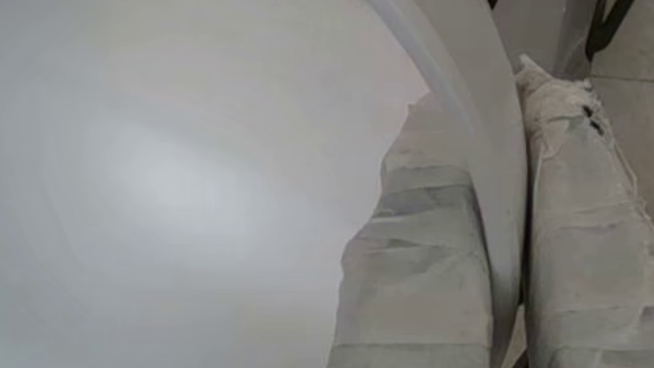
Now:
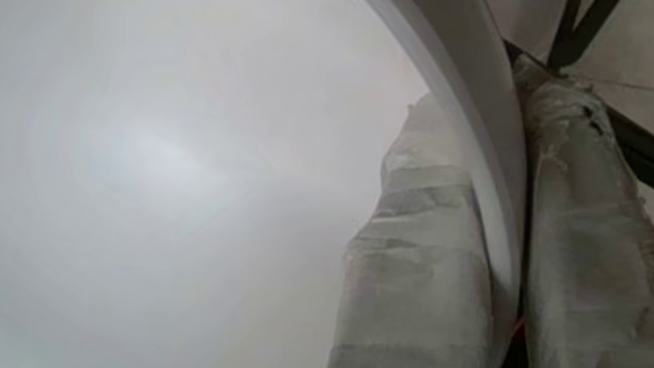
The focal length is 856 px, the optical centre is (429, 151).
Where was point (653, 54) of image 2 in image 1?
out of view
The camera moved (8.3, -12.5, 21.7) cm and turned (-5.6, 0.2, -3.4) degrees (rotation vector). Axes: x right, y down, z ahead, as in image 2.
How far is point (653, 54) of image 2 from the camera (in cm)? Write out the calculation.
Same point in image 1: out of view, so can't triangulate
Depth by eye ~ 97.1 cm
